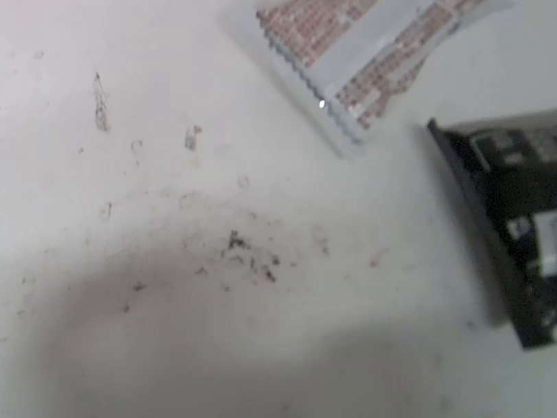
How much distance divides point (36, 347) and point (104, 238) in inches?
1.44

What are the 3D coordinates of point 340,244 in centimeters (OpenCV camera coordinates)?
(1.5, 0.9, 14.6)

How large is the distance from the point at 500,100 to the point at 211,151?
85mm

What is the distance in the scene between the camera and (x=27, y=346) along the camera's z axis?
12.3cm

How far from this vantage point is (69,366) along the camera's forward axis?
12.4 centimetres

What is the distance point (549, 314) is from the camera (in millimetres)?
132

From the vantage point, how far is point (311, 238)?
14.6 centimetres

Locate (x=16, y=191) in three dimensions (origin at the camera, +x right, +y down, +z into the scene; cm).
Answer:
(-8.5, -0.5, 13.6)

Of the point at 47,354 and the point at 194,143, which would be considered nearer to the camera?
the point at 47,354

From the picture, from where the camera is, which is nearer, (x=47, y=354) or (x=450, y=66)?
(x=47, y=354)

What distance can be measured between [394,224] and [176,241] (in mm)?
62

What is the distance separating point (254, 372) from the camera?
132mm

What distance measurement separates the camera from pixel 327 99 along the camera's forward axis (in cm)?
14.0

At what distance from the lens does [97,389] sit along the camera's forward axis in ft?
0.41

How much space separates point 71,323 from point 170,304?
0.099 feet

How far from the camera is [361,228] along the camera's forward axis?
5.83 inches

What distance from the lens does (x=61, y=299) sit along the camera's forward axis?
0.421 feet

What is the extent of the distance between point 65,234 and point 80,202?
11 millimetres

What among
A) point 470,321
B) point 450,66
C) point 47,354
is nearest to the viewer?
point 47,354

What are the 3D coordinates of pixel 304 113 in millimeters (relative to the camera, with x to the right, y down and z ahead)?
(6, -29, 158)

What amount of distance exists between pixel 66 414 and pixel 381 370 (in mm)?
85

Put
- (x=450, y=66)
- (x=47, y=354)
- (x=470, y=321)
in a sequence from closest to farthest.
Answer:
(x=47, y=354), (x=470, y=321), (x=450, y=66)

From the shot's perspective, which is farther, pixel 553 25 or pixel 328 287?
pixel 553 25
